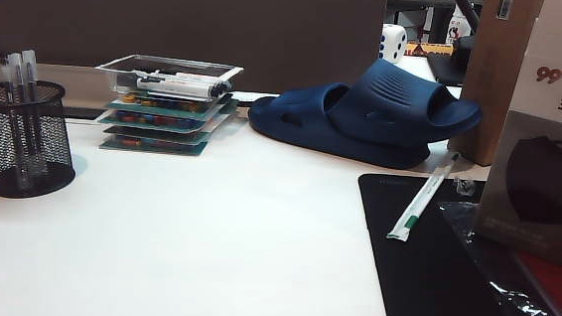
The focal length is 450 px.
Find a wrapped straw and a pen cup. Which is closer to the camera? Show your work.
Wrapped straw: pixel (422, 197), depth ≈ 48.5 cm
Pen cup: pixel (22, 138), depth ≈ 44.1 cm
Depths: 44.1 < 48.5
Closer to the camera: pen cup
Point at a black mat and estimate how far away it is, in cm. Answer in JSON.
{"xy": [426, 275], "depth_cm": 37.8}
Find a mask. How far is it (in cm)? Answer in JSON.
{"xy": [559, 136], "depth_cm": 35.4}
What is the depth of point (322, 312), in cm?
33.6
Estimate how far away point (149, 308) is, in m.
0.33
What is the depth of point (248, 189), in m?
0.50
